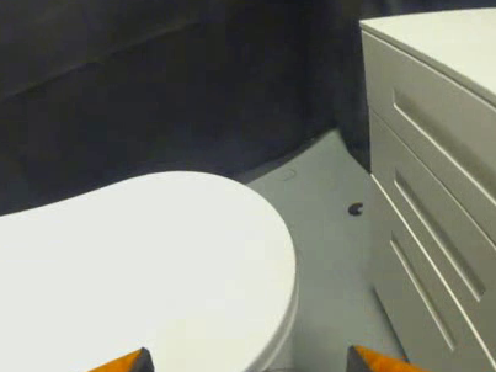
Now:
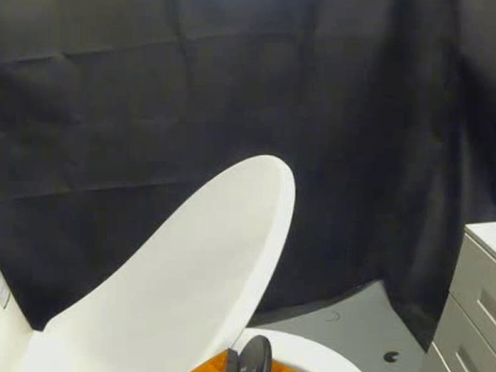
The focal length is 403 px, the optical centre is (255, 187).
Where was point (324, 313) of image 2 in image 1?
[280, 172]
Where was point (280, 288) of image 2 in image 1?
[223, 155]
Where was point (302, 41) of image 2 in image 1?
out of view
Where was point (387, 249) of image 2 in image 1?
[334, 96]
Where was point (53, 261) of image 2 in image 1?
out of view
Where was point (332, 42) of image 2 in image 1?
out of view
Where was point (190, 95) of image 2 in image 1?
out of view
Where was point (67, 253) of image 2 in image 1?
[2, 173]
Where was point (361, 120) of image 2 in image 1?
out of view
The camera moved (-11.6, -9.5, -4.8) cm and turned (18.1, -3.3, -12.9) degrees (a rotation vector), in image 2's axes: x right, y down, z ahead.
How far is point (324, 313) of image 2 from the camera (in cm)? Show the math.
Same point in image 1: (280, 172)
Lens distortion: too large to triangulate
Estimated depth ≈ 123.1 cm
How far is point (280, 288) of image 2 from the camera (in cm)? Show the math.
Same point in image 1: (223, 155)
Lens distortion: too large to triangulate
Estimated depth ≈ 122.0 cm
